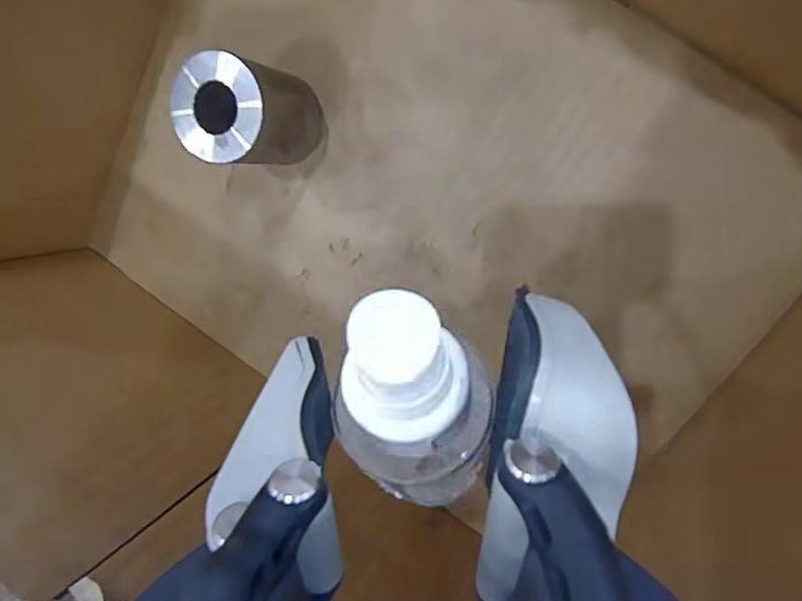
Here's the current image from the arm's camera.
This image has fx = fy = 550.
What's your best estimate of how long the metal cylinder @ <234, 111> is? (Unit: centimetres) 5.8
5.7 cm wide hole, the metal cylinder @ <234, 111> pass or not yes
